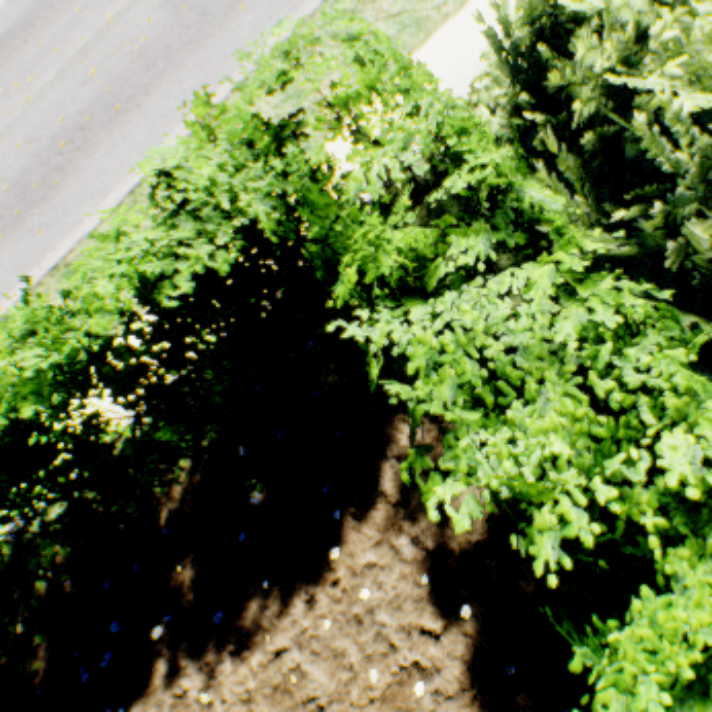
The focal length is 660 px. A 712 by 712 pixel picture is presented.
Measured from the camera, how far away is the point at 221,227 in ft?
14.2

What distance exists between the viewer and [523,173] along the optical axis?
3.76 m

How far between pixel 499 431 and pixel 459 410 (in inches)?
7.2

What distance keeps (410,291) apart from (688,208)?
147cm

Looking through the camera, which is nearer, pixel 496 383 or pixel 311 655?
pixel 496 383

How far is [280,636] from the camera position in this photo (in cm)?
509

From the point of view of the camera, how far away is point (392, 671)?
4468 millimetres

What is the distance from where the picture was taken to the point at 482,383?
274 centimetres

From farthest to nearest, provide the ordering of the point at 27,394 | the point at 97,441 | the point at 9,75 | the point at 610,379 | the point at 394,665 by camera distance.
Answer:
the point at 9,75 > the point at 97,441 > the point at 27,394 > the point at 394,665 > the point at 610,379

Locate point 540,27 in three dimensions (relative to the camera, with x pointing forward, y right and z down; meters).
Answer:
(4.12, 1.24, -2.23)

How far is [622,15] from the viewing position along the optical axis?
3.34 metres

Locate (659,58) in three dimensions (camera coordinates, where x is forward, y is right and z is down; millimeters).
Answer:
(3268, 1672, -1646)

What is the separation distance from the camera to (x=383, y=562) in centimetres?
476

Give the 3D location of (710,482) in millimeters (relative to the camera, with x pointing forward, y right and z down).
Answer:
(2018, 1158, 412)

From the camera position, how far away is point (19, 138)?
1138cm

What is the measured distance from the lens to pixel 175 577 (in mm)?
5928

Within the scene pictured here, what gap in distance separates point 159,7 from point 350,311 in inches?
291

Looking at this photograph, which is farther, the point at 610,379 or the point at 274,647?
the point at 274,647

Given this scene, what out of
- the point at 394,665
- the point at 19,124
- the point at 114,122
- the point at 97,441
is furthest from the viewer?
the point at 19,124

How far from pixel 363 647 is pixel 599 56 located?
4.06m

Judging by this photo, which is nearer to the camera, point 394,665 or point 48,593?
point 394,665

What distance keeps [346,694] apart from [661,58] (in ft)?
14.4

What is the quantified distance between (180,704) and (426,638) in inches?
84.6
